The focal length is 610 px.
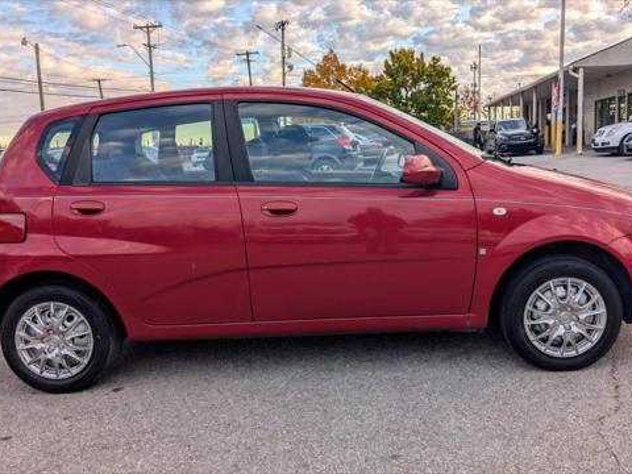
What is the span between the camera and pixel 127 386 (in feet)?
12.6

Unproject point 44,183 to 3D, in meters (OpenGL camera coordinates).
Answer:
(-1.63, 0.32, -3.76)

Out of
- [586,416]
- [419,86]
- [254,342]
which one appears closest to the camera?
[586,416]

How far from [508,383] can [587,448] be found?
734 mm

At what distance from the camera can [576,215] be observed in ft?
11.4

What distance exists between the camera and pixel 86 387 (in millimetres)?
3835

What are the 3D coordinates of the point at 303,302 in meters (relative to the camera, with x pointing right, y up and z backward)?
(-0.07, -0.39, -3.64)

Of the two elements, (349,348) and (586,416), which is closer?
(586,416)

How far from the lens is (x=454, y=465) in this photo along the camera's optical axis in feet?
8.88

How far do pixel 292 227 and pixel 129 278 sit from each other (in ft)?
3.36

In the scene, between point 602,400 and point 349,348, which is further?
point 349,348

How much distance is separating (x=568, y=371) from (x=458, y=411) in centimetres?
85

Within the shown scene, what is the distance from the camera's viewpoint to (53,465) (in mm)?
2975

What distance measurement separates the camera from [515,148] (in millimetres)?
27059

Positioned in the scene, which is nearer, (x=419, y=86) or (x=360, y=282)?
(x=360, y=282)

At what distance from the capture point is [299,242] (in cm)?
354

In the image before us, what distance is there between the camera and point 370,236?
11.5 ft

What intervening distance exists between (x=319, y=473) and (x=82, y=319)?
184cm

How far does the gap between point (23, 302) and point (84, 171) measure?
2.82 ft

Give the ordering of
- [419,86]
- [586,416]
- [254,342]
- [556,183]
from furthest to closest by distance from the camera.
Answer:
[419,86] → [254,342] → [556,183] → [586,416]

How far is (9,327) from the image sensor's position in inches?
148

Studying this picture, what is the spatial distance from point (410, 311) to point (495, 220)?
2.41 feet

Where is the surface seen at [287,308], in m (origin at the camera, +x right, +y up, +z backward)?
(-0.17, -0.43, -3.66)
